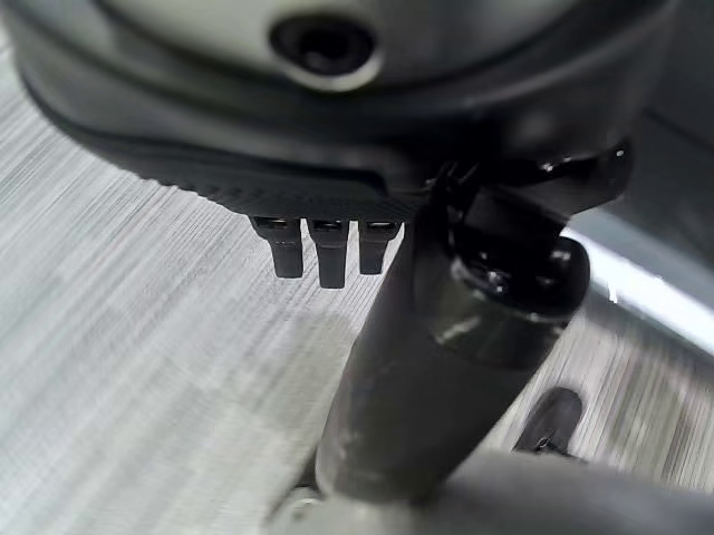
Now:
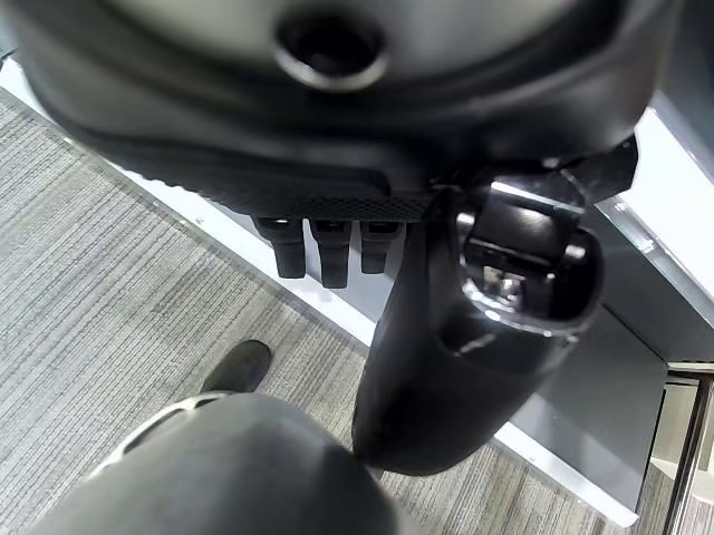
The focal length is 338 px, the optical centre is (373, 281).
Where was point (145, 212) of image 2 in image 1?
hidden
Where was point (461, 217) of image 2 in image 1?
moved
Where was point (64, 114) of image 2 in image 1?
on the gripper
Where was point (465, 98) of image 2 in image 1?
on the gripper
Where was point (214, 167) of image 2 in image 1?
on the gripper
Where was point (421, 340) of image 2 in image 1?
on the gripper
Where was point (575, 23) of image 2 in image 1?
on the gripper
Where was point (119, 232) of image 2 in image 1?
hidden
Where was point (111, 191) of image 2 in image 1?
hidden
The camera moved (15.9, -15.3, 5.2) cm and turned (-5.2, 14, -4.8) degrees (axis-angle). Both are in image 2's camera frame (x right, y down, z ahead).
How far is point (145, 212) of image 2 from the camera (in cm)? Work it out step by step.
In image 1: hidden, so can't triangulate
Estimated depth ≈ 53.5 cm
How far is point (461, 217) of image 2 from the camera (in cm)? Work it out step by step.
In image 1: it moved, so can't triangulate
Estimated depth ≈ 6.0 cm
